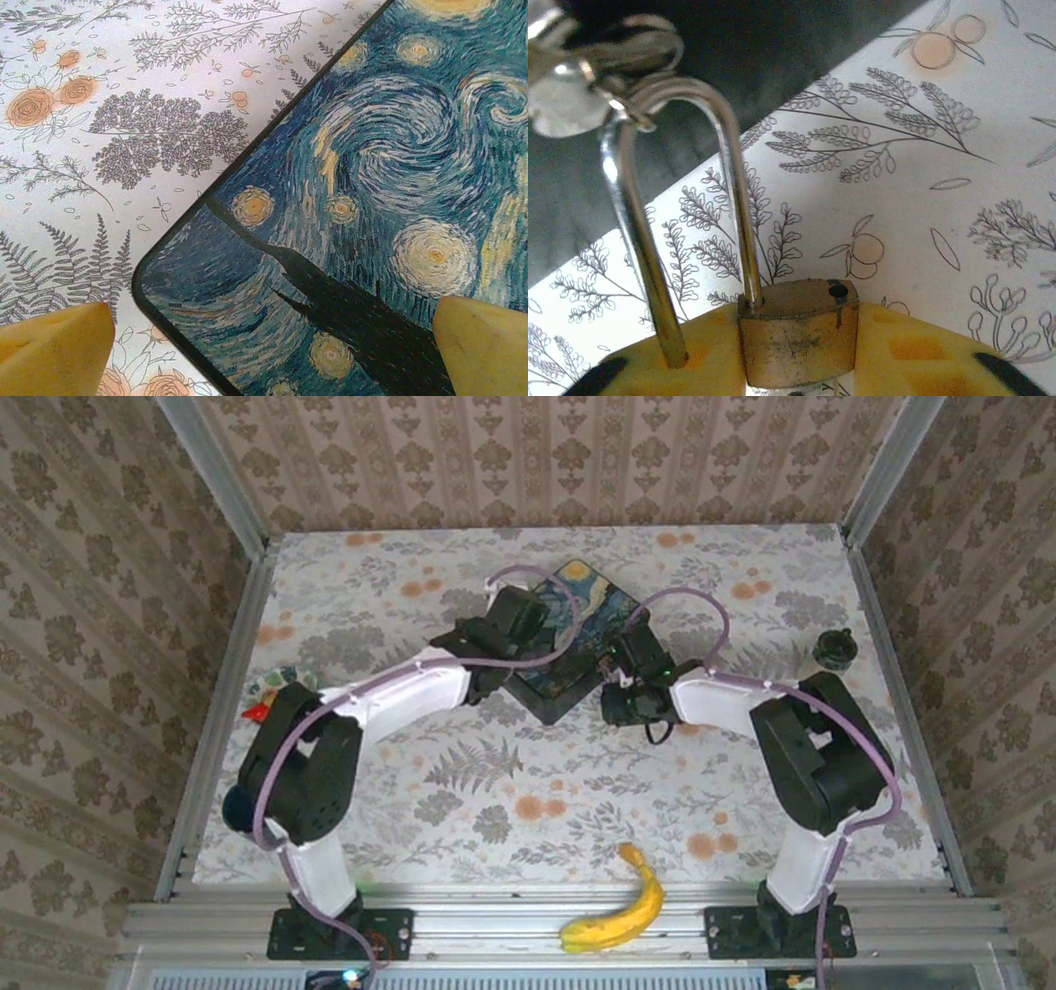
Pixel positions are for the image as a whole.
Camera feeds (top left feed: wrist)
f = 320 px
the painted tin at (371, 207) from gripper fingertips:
63 mm
